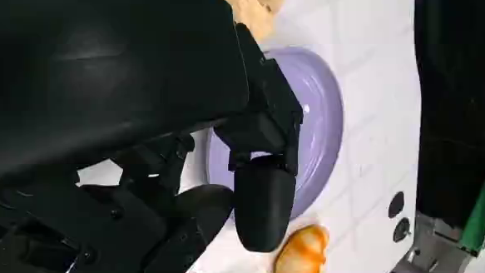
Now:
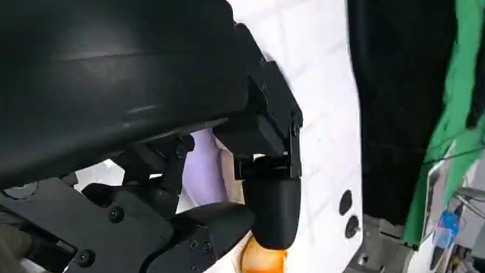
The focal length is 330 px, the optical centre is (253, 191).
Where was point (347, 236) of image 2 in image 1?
[395, 240]
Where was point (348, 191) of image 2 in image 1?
[401, 193]
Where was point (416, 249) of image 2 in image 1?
[475, 255]
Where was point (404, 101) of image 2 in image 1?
[477, 92]
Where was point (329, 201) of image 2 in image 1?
[378, 202]
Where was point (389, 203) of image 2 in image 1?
[448, 203]
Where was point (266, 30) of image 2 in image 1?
[316, 22]
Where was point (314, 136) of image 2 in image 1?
[365, 136]
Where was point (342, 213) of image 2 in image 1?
[392, 215]
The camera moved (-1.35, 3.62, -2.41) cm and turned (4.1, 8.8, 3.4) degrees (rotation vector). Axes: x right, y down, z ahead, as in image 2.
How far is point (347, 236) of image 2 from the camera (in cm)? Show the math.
Match in image 1: (395, 240)
Lens distortion: small
Without the rotation = (395, 240) rotated by (-4.1, -8.8, -3.4) degrees = (343, 254)
Shift in y = 254 − 236 = 18 px
Pixels from centre = 254 − 191 = 63 px
Depth = (focal length × move down − pixels from centre × move ahead) / shift = (330 × 3.62 − 63 × (-2.41)) / 18 = (1194.6 − (-151.83)) / 18 = 1346.43 / 18 = 74.8 cm
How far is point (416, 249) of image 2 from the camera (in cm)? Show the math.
Match in image 1: (475, 255)
Lens distortion: small
Without the rotation = (475, 255) rotated by (-4.1, -8.8, -3.4) degrees = (414, 262)
Shift in y = 262 − 249 = 13 px
Pixels from centre = 262 − 191 = 71 px
Depth = (focal length × move down − pixels from centre × move ahead) / shift = (330 × 3.62 − 71 × (-2.41)) / 13 = (1194.6 − (-171.11)) / 13 = 1365.71 / 13 = 105.1 cm
